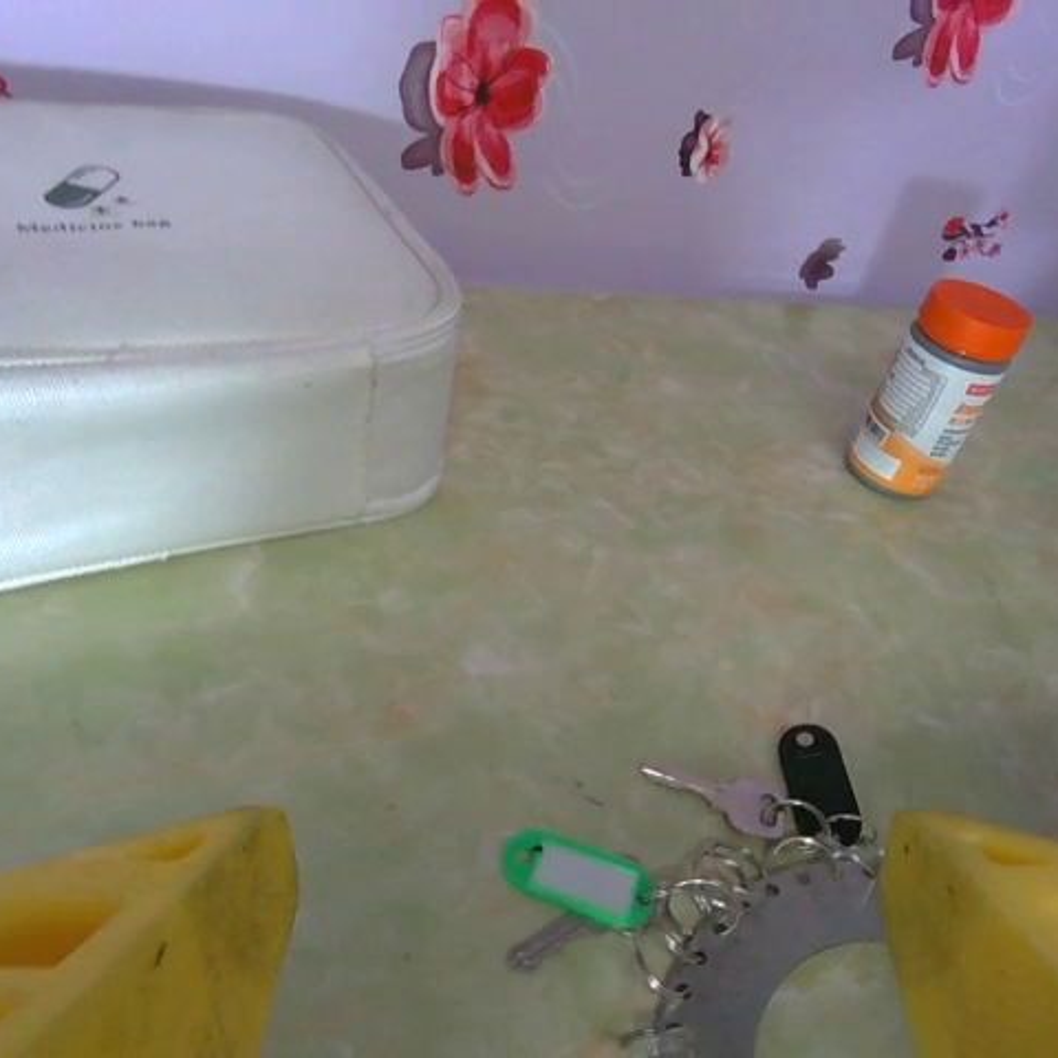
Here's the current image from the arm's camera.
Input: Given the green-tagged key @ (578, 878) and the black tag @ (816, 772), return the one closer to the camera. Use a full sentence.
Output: Looking at the green-tagged key @ (578, 878) and the black tag @ (816, 772), the camera sits closer to the green-tagged key.
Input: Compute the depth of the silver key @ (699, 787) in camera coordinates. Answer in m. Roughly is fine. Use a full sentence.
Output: The silver key @ (699, 787) lies at roughly 0.31 m from the camera.
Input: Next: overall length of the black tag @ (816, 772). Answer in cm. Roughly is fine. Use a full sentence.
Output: Measured along its longest side, the black tag @ (816, 772) is about 4 cm.
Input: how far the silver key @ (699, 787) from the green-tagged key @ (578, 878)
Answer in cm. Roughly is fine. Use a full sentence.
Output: The 3D distance between the silver key @ (699, 787) and the green-tagged key @ (578, 878) comes to 6 cm.
